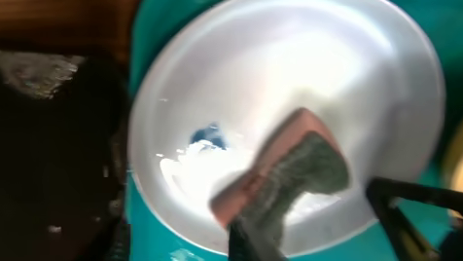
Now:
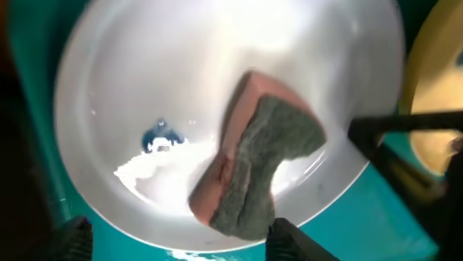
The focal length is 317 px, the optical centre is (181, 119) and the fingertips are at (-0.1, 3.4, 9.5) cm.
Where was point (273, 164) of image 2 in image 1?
[299, 191]
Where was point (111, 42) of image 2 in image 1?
[200, 48]
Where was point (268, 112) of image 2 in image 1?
[311, 147]
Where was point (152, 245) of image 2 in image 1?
[167, 228]
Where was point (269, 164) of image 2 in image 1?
[296, 190]
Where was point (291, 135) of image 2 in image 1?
[322, 172]
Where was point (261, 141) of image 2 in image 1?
[295, 169]
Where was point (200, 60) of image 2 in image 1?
[262, 86]
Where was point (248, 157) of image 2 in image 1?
[279, 178]
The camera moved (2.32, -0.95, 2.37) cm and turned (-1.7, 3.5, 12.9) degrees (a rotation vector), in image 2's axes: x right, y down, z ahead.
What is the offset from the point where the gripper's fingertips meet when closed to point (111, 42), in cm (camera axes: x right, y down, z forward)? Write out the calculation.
Same point in image 1: (200, 48)
Lens distortion: small
With the camera's turn undone = (200, 48) rotated by (1.7, -3.5, -12.9) degrees = (163, 38)
Parallax in x = 163 - 111 = 52 px
Pixels from centre = 163 - 181 = -18 px
Depth = (focal length * move right - pixels from centre * move ahead) / parallax = (317 * 2.32 - (-18) * 2.37) / 52 = (735.44 - (-42.66)) / 52 = 778.1 / 52 = 15.0 cm
Right of the camera = (x - centre x) * depth / focal length = (111 - 181) * 15.0 / 317 = -3.3 cm
Down from the camera = (y - centre y) * depth / focal length = (42 - 119) * 15.0 / 317 = -3.6 cm
Offset = (right, down, depth) - fingertips = (-3.3, -3.6, 15.0) - (-0.1, 3.4, 9.5) = (-3.2, -7.0, 5.5) cm
Is that point where the fingertips would close? no
